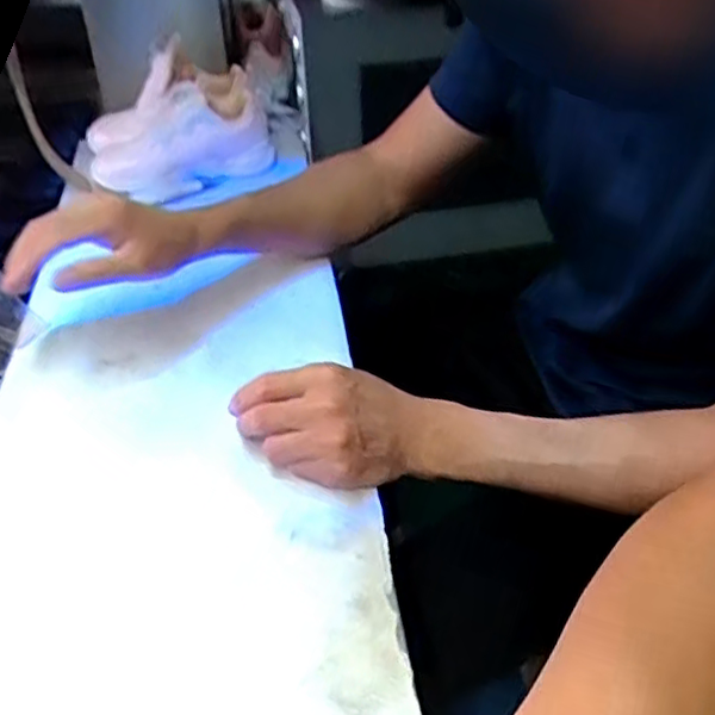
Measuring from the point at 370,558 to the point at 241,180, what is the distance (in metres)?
0.551

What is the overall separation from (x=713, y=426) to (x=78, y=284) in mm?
460

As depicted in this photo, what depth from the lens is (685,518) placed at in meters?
0.319

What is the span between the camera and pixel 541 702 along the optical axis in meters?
0.253

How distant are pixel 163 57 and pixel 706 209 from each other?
634mm

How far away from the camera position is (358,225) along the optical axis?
2.583 feet

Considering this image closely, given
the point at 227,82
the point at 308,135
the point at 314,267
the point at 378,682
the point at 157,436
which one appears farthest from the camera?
the point at 308,135

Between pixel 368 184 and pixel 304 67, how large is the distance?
0.925 m

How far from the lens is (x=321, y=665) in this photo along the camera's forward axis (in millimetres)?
441

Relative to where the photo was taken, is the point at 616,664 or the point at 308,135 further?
the point at 308,135

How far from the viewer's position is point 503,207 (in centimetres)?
195.3

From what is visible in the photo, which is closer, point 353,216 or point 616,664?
point 616,664

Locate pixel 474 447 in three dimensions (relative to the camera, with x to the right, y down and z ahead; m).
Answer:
(0.085, 0.065, 0.553)

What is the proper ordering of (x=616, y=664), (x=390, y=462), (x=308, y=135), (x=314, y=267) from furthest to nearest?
(x=308, y=135)
(x=314, y=267)
(x=390, y=462)
(x=616, y=664)

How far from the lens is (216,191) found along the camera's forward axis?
900mm

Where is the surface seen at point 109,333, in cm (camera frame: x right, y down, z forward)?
(-22.4, -2.2, 69.2)

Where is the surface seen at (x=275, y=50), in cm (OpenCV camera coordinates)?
(-11.2, -42.1, 105.1)

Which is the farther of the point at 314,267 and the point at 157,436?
the point at 314,267

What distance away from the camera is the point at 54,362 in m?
0.666

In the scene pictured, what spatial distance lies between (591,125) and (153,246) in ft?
1.139

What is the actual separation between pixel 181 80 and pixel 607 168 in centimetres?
55.6

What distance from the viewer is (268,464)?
22.11 inches

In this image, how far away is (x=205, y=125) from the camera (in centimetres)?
87.9
